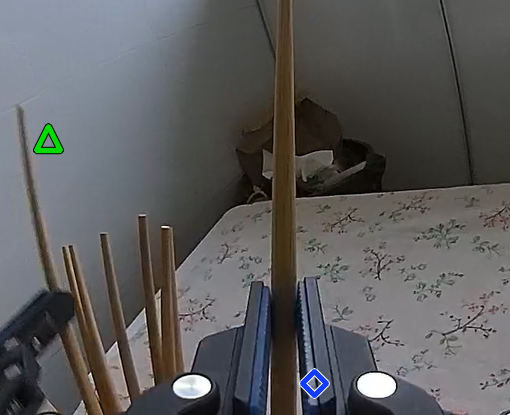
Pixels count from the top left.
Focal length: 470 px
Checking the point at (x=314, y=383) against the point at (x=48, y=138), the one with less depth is the point at (x=314, y=383).
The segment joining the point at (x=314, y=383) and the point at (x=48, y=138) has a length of 570 mm.
